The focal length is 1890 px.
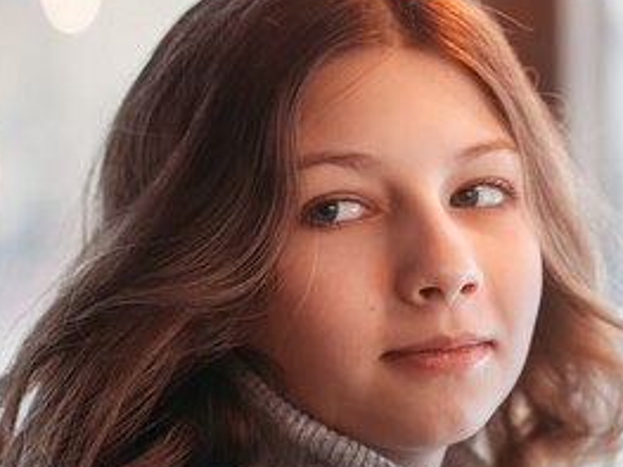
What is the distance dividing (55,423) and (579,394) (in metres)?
0.33

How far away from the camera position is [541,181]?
92 centimetres

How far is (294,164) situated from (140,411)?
12 centimetres

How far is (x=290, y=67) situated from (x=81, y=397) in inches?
6.6

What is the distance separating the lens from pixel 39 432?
826 millimetres

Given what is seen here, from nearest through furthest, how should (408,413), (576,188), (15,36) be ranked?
(408,413) < (576,188) < (15,36)

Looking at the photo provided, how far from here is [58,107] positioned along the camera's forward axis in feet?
7.90

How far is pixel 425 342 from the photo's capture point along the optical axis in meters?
0.77

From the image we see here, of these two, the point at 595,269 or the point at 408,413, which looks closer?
the point at 408,413

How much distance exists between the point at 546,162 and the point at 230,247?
0.20 meters

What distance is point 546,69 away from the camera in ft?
9.63

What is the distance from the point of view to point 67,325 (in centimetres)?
85

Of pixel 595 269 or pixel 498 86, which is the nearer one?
pixel 498 86

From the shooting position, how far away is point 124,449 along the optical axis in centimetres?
80

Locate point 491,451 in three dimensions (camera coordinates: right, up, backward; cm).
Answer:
(10, -12, -103)

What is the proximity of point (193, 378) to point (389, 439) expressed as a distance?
3.7 inches

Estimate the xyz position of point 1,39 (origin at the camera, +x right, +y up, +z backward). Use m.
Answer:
(-0.39, 0.24, -2.38)

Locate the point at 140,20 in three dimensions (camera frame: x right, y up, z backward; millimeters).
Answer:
(-216, 271, -2428)

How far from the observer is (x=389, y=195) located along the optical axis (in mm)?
777

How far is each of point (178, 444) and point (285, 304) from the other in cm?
8

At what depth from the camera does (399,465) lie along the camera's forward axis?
0.79m

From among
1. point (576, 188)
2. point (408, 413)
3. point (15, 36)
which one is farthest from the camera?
point (15, 36)
